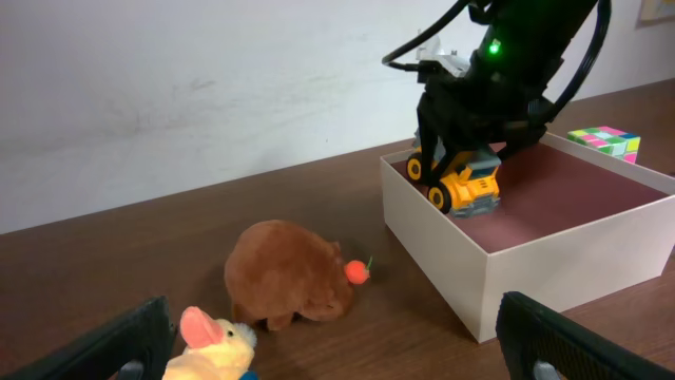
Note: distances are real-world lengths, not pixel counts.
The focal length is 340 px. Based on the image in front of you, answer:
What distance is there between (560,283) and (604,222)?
0.193ft

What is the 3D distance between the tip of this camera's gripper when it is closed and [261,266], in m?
0.201

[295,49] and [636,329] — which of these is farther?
[295,49]

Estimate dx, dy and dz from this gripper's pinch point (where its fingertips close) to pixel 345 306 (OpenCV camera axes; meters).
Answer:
(0.007, 0.069, 0.209)

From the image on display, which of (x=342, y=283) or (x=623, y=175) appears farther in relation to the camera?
(x=623, y=175)

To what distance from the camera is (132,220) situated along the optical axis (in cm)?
53.0

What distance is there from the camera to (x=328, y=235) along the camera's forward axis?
0.429 m

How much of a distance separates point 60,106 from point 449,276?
0.571m

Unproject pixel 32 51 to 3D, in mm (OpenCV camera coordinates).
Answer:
(-413, -188, 457)

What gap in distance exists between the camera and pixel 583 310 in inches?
11.27

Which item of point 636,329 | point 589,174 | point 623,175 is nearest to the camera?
point 636,329

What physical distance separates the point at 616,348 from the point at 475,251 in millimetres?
190

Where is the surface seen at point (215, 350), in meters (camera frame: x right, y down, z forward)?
(-0.088, 0.115, 0.244)

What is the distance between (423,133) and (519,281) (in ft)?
0.488

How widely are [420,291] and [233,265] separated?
17.6cm

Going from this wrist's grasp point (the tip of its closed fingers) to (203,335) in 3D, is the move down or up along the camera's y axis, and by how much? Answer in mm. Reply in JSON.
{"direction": "down", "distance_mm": 70}

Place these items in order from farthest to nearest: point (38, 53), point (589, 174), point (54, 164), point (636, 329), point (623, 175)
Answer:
point (54, 164) > point (38, 53) > point (589, 174) > point (623, 175) > point (636, 329)

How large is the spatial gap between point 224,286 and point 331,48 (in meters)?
0.403

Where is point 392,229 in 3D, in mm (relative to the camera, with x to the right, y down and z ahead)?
(66, 47, 419)

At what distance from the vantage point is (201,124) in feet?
1.824

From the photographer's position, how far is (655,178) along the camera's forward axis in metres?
0.295

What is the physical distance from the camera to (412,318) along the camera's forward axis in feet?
0.996

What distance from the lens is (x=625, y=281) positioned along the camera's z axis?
296 mm

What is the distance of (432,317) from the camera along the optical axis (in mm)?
302

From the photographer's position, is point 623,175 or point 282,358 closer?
point 282,358

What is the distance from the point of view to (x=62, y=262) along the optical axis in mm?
452

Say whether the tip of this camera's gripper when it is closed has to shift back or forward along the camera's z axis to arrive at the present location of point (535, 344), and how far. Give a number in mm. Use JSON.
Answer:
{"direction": "back", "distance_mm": 17}
